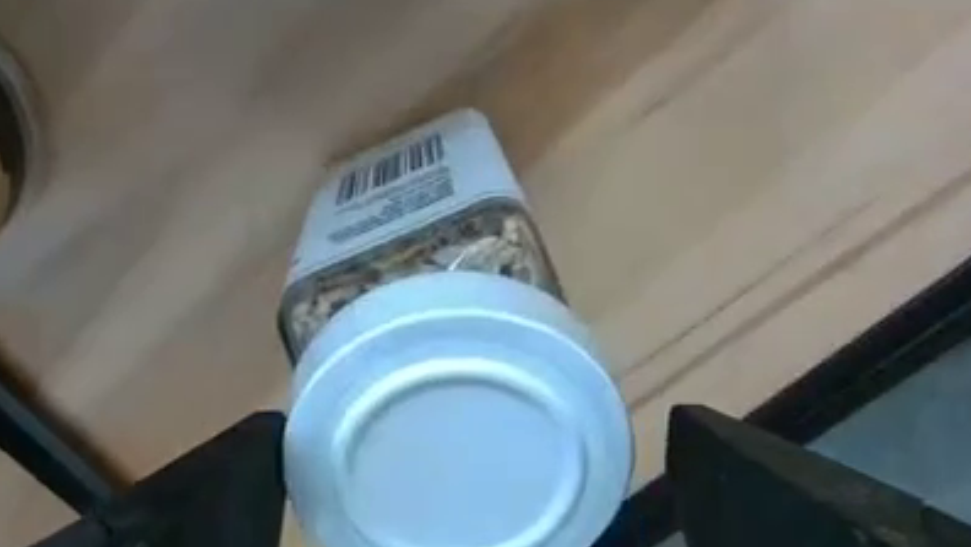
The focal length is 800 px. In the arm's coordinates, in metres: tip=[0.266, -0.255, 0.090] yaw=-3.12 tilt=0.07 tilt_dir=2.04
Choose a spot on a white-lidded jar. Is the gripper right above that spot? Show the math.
White-lidded jar: at (457, 428)
Going straight down, the gripper lands at: (468, 439)
Error right in the image ≈ -0.003 m
Error up in the image ≈ 0.007 m
Image right, in the arm's axes = (cos(yaw), sin(yaw)) = (cos(-3.12), sin(-3.12)) = (-1.000, -0.022)
Image up, in the arm's axes = (-sin(yaw), cos(yaw)) = (0.022, -1.000)
Move = error right × image right + error up × image up = -0.003 × (-1.000, -0.022) + 0.007 × (0.022, -1.000) = (0.003, -0.007) m
New position = tip + move = (0.266, -0.255) + (0.003, -0.007) = (0.269, -0.262) m
Distance to move = √(0.003² + (-0.007)²) = 0.008 m
Lined up (within 0.02 m)? 0.008 < 0.02, so yes
